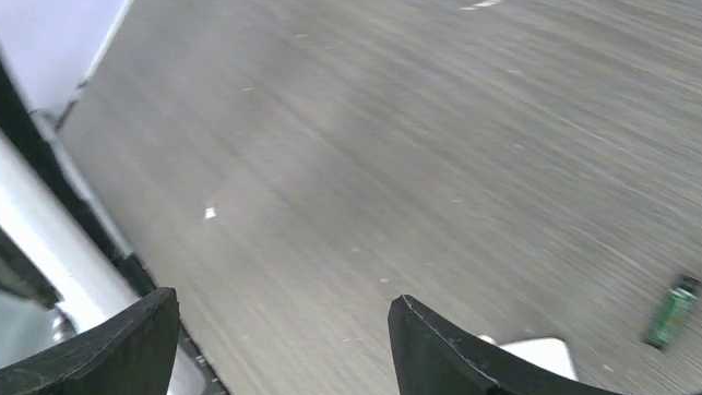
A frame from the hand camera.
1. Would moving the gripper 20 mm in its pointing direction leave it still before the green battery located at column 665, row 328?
yes
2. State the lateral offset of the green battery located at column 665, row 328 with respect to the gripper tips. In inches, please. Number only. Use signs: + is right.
8.2
